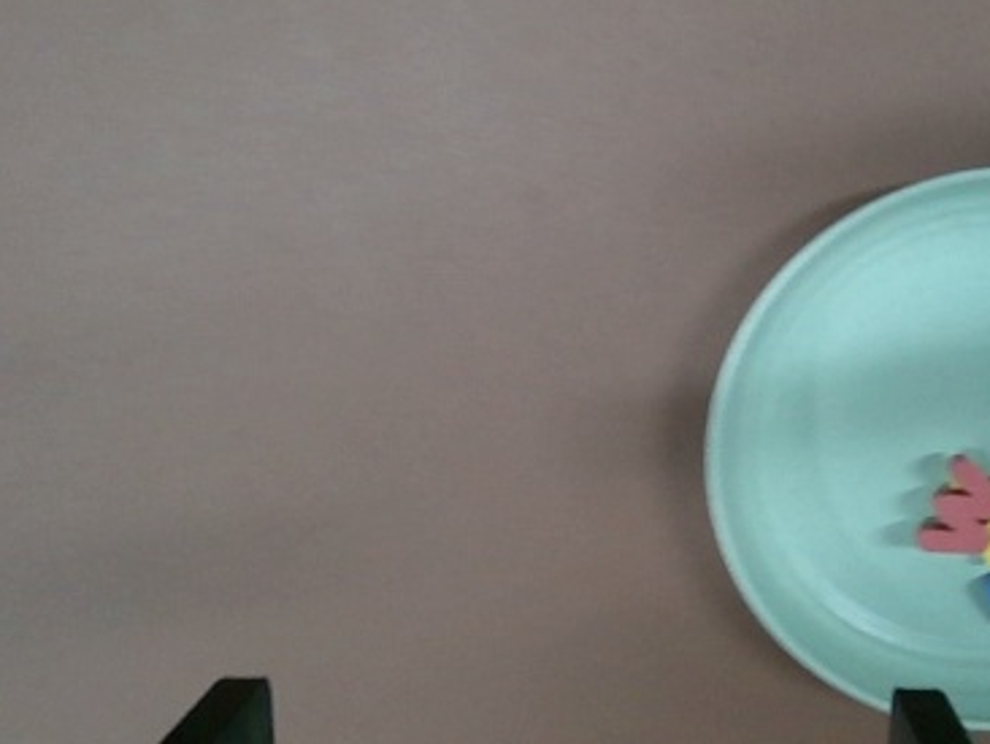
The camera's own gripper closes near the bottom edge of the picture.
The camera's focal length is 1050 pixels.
Q1. What distance separates the green plate at (858, 388) from the camera in cm? Roughly is fine. Answer in a sentence.
A1. The green plate at (858, 388) is at a depth of 38 cm.

Q2. how much to nudge the hand left or right for the green plate at (858, 388)
(Unit: cm) Roughly is fine. Answer in a sentence.
A2. The TCP must translate sideways to align with the green plate at (858, 388), by 9 cm right.

Q3. wrist camera: gripper needs up or down to point at the green plate at (858, 388)? Answer in a sentence.
A3. In my own camera frame, to point at the green plate at (858, 388) I have to go up.

